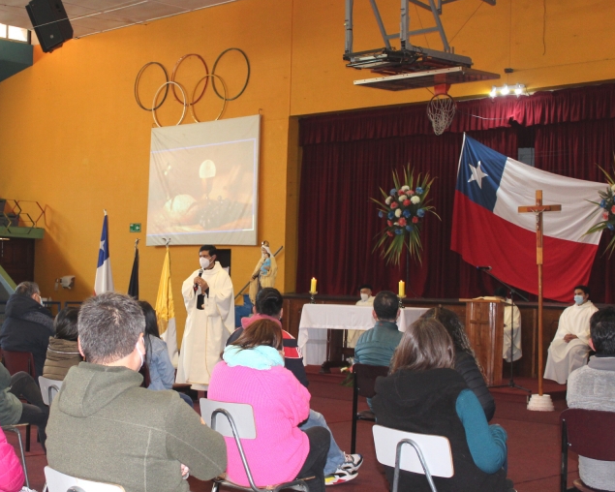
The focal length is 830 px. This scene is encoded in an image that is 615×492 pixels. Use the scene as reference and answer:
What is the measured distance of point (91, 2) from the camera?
41.0 feet

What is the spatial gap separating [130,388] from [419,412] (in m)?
1.18

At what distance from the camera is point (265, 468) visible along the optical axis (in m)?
3.39

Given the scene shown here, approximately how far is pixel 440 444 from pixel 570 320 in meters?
6.46

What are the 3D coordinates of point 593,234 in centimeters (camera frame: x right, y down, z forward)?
(310, -12, 909)

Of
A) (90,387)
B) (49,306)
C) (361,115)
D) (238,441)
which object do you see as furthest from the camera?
(49,306)

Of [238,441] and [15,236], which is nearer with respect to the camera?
[238,441]

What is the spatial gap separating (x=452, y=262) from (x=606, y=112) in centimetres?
257

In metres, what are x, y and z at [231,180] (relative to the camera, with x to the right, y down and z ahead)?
(-1.12, -0.96, 12.22)

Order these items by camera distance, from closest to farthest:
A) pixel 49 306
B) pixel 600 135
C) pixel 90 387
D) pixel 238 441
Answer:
pixel 90 387 → pixel 238 441 → pixel 600 135 → pixel 49 306

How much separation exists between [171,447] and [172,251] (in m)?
11.1

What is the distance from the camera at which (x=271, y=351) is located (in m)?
3.45

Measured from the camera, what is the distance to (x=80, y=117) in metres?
14.7

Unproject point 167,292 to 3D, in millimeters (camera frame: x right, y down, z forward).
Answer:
(-1700, 568, 9966)

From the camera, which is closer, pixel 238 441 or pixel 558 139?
pixel 238 441

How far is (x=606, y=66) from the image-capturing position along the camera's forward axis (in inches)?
357

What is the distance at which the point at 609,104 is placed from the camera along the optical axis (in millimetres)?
9323

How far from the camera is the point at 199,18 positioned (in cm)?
1285

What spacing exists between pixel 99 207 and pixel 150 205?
144cm

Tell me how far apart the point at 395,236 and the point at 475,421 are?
26.3 ft

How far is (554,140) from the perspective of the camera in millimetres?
9849

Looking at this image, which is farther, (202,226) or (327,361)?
(202,226)

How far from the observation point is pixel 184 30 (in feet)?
42.8
